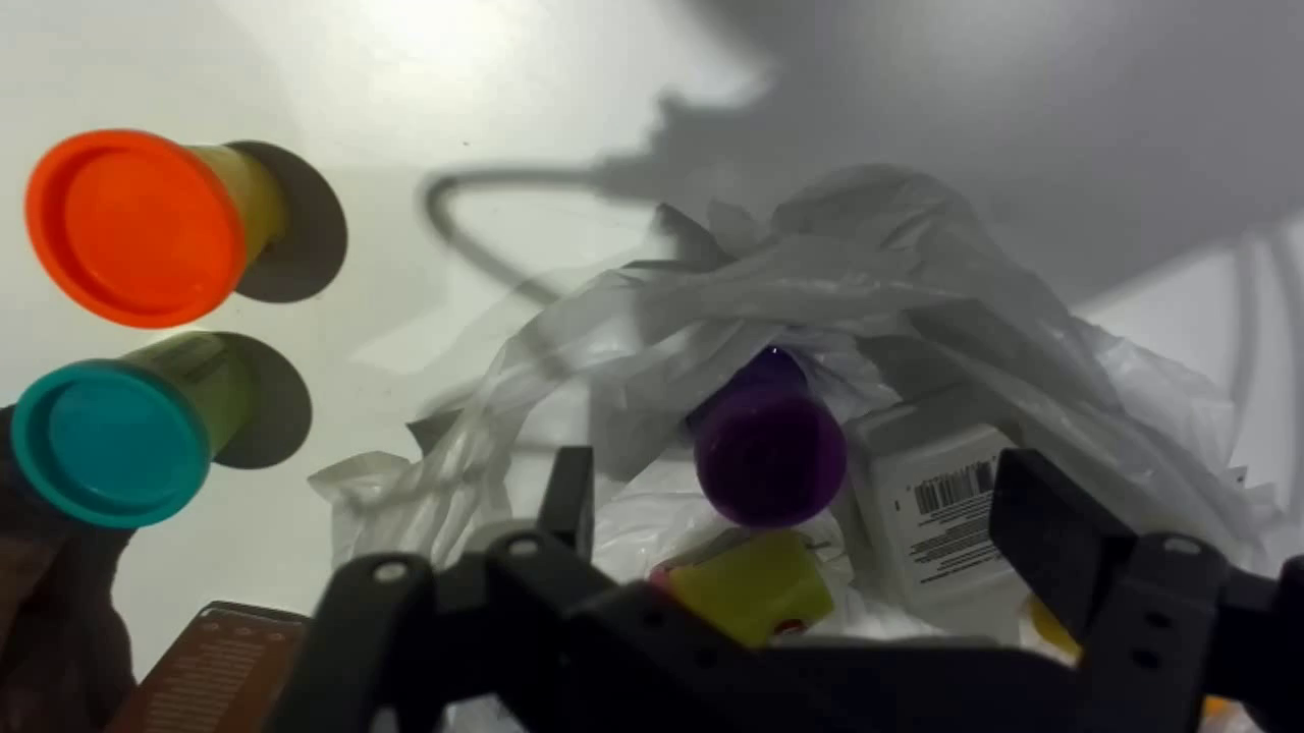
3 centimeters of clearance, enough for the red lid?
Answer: No.
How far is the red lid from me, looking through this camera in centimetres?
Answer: 19.2 centimeters.
